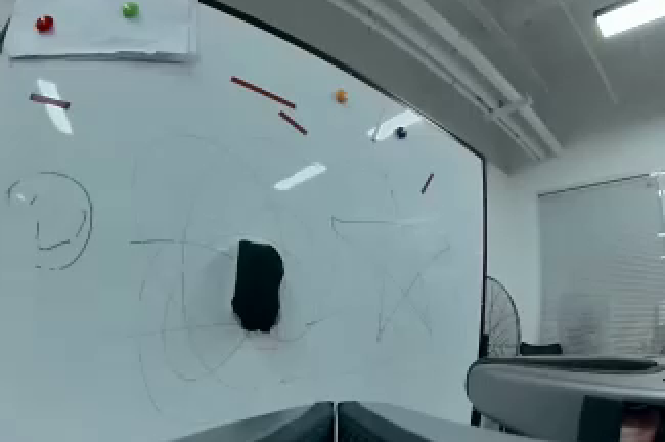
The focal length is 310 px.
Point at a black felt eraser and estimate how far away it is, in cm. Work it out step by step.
Pixel: (256, 301)
Opposite edges: (253, 331), (262, 243)
Span in pixels = sqrt((262 - 253)^2 + (331 - 243)^2) = 88 px
True span: about 13.2 cm
Distance = focal length * true span / span in pixels = 310 * 13.2 / 88 = 46.5 cm
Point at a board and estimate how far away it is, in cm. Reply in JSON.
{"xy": [97, 209], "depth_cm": 36.7}
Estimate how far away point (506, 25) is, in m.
2.020
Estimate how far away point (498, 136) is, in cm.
280.6
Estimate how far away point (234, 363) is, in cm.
45.8
